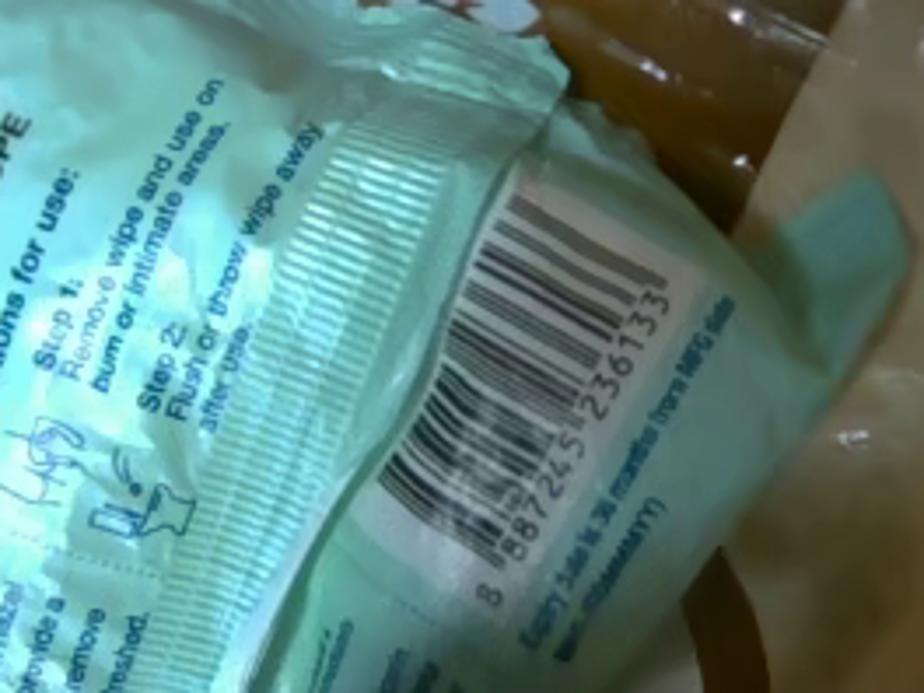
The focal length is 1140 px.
In reality, the barcode is 1.2 cm wide.
The camera is separated from the barcode by 7.5 cm.
From one end to the other, the barcode is roughly 2.4 cm.
From the teal plastic-wrapped packet near (320, 390) to the barcode near (561, 320) it is 1.7 cm.
